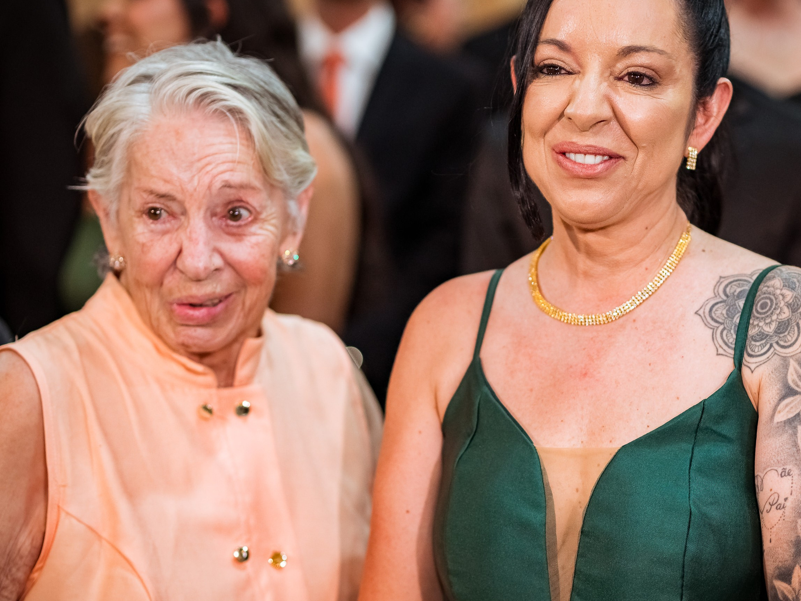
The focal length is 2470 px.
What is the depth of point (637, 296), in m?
1.856
